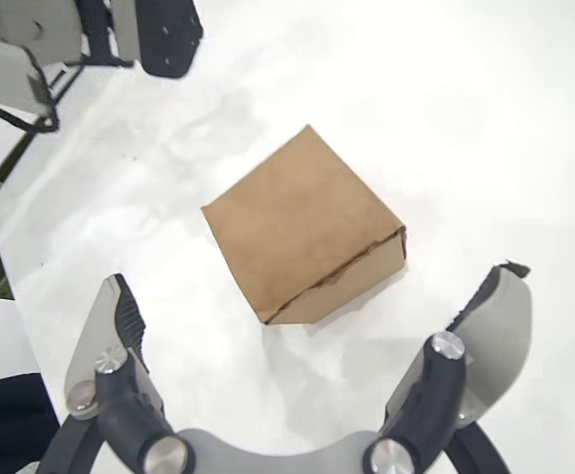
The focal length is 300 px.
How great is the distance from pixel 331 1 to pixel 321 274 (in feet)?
0.943

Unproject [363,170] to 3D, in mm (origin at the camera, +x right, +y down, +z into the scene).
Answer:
(58, -52, 235)

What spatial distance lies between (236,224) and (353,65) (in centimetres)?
19.1

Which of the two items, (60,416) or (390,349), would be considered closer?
(390,349)

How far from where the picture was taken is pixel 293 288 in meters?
0.146

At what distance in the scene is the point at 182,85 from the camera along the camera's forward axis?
34.5 centimetres

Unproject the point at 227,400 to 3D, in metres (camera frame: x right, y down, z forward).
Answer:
(-0.049, 0.131, 0.233)

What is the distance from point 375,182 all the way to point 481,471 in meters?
0.194

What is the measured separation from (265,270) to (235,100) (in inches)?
8.64

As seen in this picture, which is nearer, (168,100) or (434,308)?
(434,308)

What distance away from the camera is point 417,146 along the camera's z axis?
0.734ft

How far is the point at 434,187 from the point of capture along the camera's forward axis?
0.212 m

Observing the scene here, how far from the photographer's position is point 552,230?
0.582 ft

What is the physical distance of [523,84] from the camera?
0.673 feet

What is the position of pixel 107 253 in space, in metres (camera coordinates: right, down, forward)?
(-0.198, 0.018, 0.330)

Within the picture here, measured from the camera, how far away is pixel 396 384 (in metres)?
0.190

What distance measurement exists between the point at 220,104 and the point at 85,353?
28.5 cm

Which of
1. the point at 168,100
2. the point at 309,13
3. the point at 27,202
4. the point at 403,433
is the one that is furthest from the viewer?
the point at 27,202

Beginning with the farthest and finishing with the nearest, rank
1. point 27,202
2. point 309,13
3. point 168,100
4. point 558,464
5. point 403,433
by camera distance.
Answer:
point 27,202 → point 168,100 → point 309,13 → point 558,464 → point 403,433

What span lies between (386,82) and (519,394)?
9.51 inches

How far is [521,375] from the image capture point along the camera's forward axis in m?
0.165

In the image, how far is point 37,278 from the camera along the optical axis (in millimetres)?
373
